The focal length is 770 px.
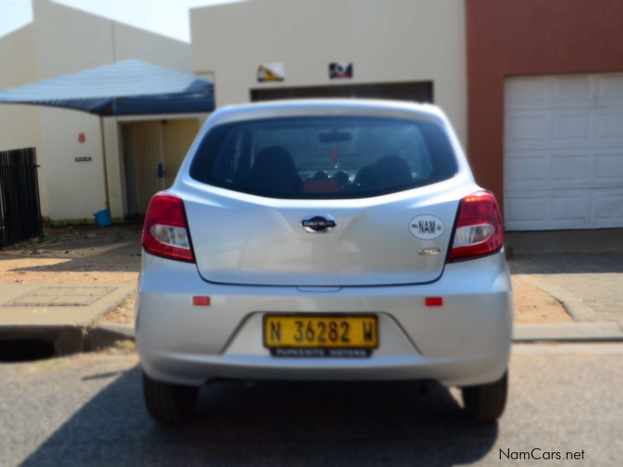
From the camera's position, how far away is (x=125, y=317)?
5941mm

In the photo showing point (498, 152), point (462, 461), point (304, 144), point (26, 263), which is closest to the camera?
point (462, 461)

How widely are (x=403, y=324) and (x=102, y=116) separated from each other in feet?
44.9

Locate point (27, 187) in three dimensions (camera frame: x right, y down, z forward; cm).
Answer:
(-444, -71, 1205)

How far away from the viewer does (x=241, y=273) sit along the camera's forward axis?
334cm

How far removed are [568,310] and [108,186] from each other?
39.5 feet

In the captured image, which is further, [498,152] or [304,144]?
[498,152]

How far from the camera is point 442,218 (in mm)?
3357

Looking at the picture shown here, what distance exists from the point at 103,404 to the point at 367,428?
59.5 inches

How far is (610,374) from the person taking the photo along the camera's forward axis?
4.70 meters

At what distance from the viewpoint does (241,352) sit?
3.29m

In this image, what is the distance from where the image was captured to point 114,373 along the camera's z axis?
490 centimetres

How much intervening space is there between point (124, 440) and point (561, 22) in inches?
372

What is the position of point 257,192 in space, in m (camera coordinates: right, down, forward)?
(-0.25, -0.19, 3.51)

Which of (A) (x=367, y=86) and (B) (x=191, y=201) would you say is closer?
(B) (x=191, y=201)

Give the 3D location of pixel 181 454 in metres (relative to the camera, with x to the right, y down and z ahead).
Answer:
(-0.60, 1.01, 3.54)

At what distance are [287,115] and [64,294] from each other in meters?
3.62

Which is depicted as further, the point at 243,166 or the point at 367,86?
the point at 367,86

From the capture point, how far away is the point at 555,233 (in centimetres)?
1095

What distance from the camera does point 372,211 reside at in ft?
11.0

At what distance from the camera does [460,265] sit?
132 inches

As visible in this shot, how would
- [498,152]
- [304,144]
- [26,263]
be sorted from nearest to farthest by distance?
[304,144] < [26,263] < [498,152]

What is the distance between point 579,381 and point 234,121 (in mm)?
2555
